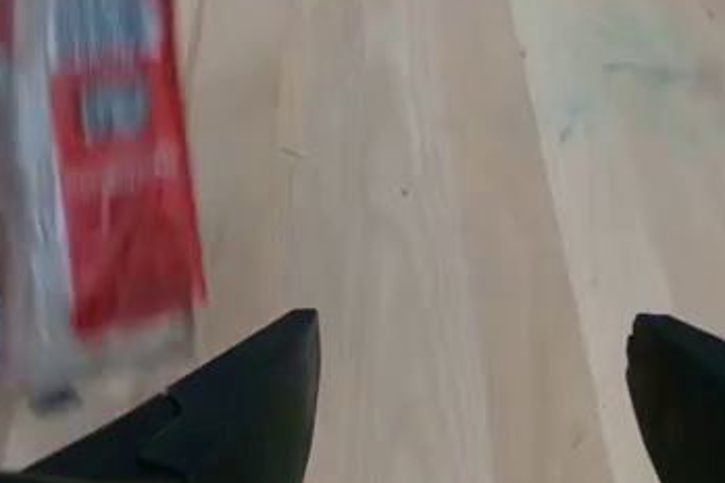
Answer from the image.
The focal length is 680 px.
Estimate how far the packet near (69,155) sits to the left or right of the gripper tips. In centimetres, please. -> left 10.6 cm
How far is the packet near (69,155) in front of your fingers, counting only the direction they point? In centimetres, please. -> approx. 8.9 cm
